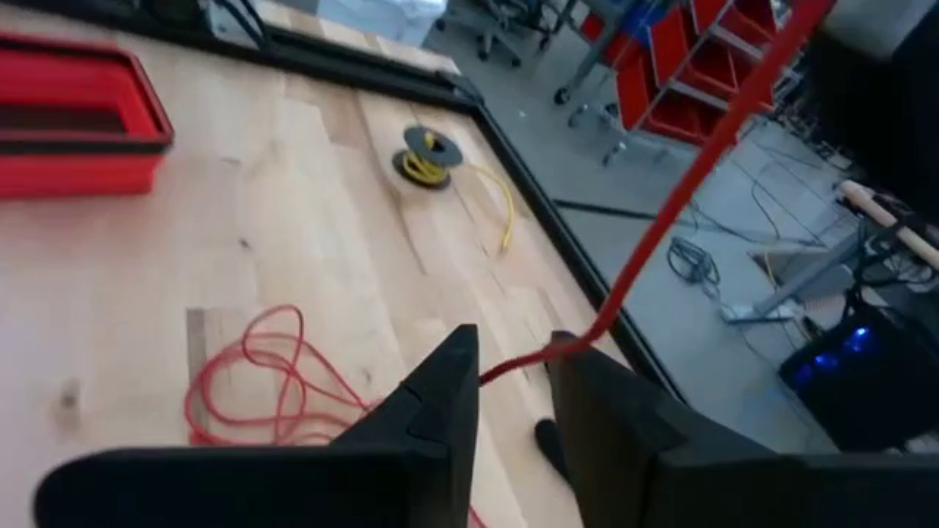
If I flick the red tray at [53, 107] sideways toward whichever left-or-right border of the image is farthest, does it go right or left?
right
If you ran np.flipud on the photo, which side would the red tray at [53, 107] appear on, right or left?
left
